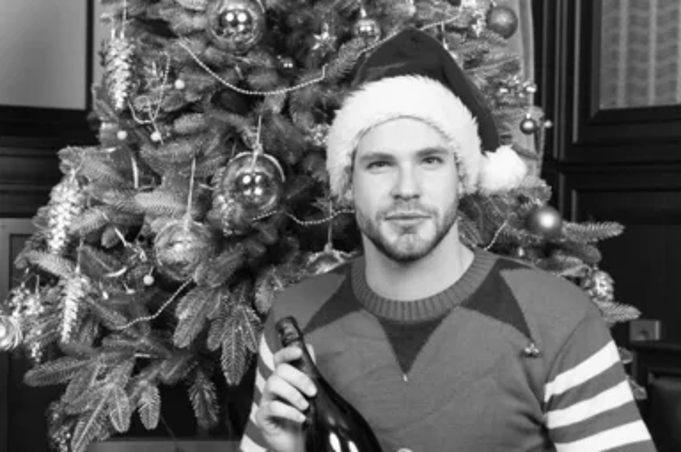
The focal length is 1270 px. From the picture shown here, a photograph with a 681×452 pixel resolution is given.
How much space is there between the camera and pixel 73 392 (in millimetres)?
2468

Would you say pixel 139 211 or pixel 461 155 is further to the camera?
pixel 139 211

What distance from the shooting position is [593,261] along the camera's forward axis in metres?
2.84

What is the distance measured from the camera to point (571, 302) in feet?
6.03

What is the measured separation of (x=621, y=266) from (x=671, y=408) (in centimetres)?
140

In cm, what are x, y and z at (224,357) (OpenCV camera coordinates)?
(-22, 24, 236)

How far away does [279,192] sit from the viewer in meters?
2.37

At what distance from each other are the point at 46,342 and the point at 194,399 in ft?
1.14

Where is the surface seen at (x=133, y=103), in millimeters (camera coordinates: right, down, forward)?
(-417, -247, 2571)

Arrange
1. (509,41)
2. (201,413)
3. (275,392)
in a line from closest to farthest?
(275,392), (201,413), (509,41)

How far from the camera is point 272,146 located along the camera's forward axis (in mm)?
2448

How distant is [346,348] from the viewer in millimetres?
1878

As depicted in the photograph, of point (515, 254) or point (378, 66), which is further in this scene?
point (515, 254)

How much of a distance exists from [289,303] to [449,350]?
11.6 inches

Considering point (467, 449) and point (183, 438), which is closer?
point (467, 449)

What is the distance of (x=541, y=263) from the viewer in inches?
106

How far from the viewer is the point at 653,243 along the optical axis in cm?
369

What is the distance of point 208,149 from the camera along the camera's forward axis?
8.10 feet

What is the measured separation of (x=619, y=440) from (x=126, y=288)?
3.84 feet

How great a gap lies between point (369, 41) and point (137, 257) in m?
0.63

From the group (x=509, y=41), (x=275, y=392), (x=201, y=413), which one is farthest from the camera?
(x=509, y=41)

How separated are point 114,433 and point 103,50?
0.82 meters

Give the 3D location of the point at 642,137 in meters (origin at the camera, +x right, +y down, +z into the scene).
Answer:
(0.87, -0.25, 3.72)
